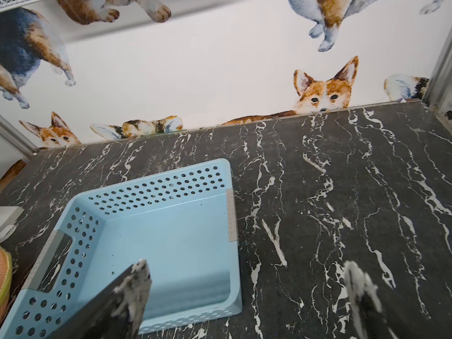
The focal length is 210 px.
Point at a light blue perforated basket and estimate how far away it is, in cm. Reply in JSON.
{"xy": [165, 187], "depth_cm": 40.0}
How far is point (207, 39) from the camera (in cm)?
47.5
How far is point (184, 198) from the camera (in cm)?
42.4
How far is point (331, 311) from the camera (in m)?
0.271
